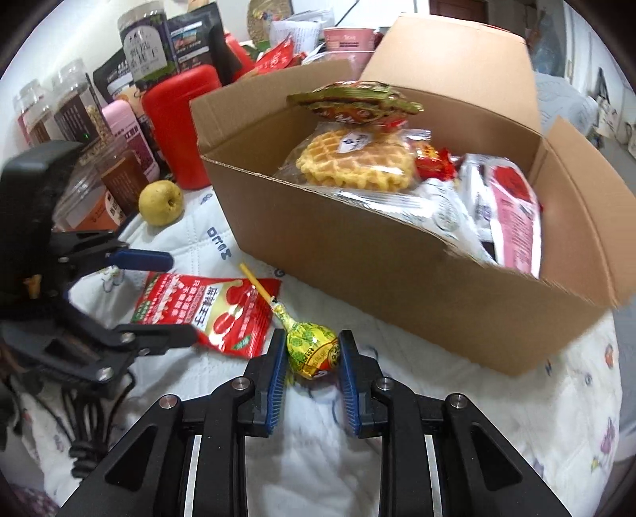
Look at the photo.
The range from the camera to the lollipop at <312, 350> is 10.0 centimetres.
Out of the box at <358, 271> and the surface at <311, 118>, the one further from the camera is the surface at <311, 118>.
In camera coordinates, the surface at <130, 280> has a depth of 18.6 centimetres.
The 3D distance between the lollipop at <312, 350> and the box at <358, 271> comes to 4.2 centimetres.
